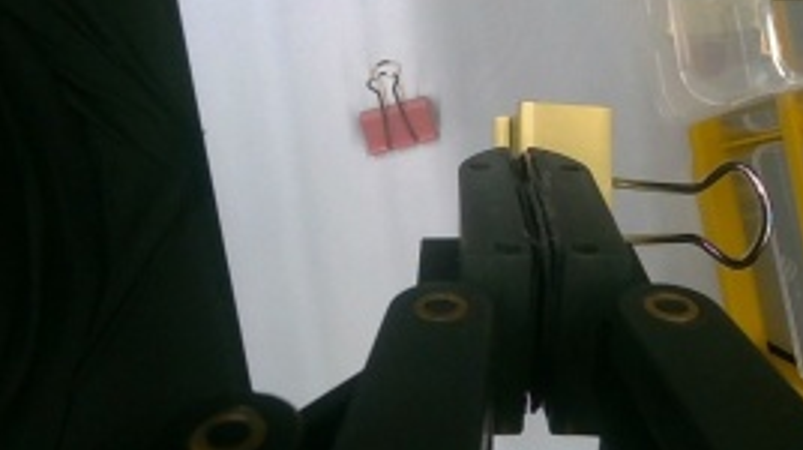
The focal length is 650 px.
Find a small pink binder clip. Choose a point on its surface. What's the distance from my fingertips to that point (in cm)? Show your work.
Where the fingertips would meet: pixel (517, 239), depth ≈ 11.2 cm
Small pink binder clip: pixel (400, 124), depth ≈ 38.5 cm
Ahead = object depth - fingertip depth = 38.5 - 11.2 = 27.3 cm
Right of the fingertips ≈ -4.7 cm
Down from the fingertips ≈ -4.7 cm
Total distance = √(ahead² + right² + down²) = √(27.3² + (-4.7)² + (-4.7)²) = 28.1 cm
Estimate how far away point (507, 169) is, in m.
0.124
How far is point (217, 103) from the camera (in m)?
0.403
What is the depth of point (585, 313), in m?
0.085
